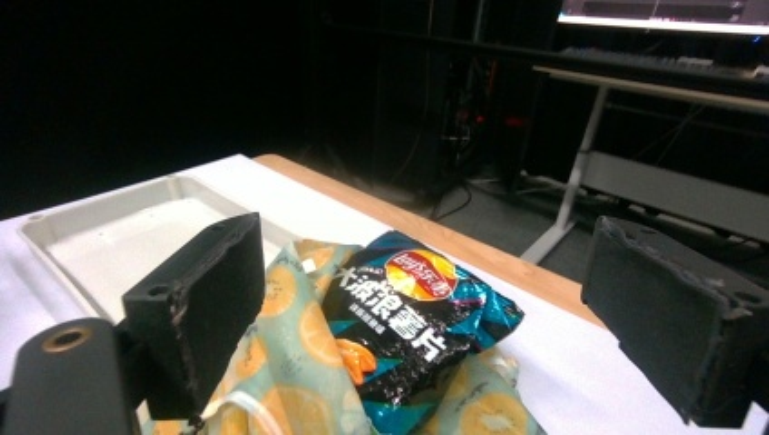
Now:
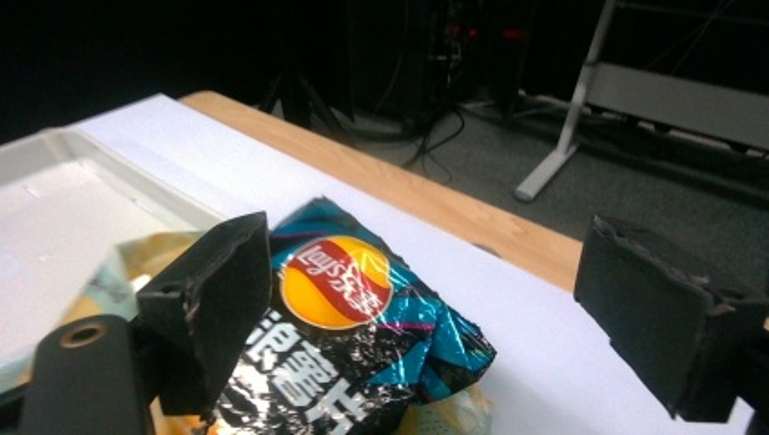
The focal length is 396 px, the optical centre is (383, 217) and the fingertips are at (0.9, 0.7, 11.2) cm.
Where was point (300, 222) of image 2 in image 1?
[386, 241]
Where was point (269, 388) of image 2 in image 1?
[387, 329]
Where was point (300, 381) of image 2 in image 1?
[405, 326]
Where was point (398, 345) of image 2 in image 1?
[462, 311]
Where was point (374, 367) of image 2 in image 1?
[449, 323]
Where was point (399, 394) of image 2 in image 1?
[465, 338]
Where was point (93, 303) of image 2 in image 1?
[286, 270]
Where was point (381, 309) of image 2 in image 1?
[450, 291]
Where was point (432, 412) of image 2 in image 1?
[479, 364]
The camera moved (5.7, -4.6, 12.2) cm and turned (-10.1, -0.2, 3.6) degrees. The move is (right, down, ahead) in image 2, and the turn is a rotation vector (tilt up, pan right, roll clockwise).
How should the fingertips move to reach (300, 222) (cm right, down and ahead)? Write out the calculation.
In image 1: (386, 241)
Lens distortion: small
Without the rotation = (386, 241) rotated by (10.1, 0.2, -3.6) degrees = (387, 171)
Parallax in x = 387 - 300 = 87 px
Pixels from centre = 387 - 383 = 4 px
Depth = (focal length * move right - pixels from centre * move ahead) / parallax = (396 * 5.7 - 4 * 12.2) / 87 = (2257.2 - 48.8) / 87 = 2208.4 / 87 = 25.4 cm
Right of the camera = (x - centre x) * depth / focal length = (300 - 383) * 25.4 / 396 = -5.3 cm
Down from the camera = (y - centre y) * depth / focal length = (222 - 217) * 25.4 / 396 = 0.3 cm
From the fingertips = (right, down, depth) - fingertips = (-5.3, 0.3, 25.4) - (0.9, 0.7, 11.2) = (-6.2, -0.4, 14.2) cm
Would the fingertips close on that exact spot? no
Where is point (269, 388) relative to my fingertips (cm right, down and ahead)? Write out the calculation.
In image 1: (387, 329)
Lens distortion: small
Without the rotation = (387, 329) rotated by (10.1, 0.2, -3.6) degrees = (393, 256)
Parallax in y = 256 - 388 = -132 px
Pixels from centre = 256 - 217 = 39 px
Depth = (focal length * move down - pixels from centre * move ahead) / parallax = (396 * (-4.6) - 39 * 12.2) / (-132) = (-1821.6 - 475.8) / (-132) = -2297.4 / (-132) = 17.4 cm
Right of the camera = (x - centre x) * depth / focal length = (269 - 383) * 17.4 / 396 = -5.0 cm
Down from the camera = (y - centre y) * depth / focal length = (388 - 217) * 17.4 / 396 = 7.5 cm
From the fingertips = (right, down, depth) - fingertips = (-5.0, 7.5, 17.4) - (0.9, 0.7, 11.2) = (-5.9, 6.8, 6.2) cm
Would the fingertips close on that exact spot? no
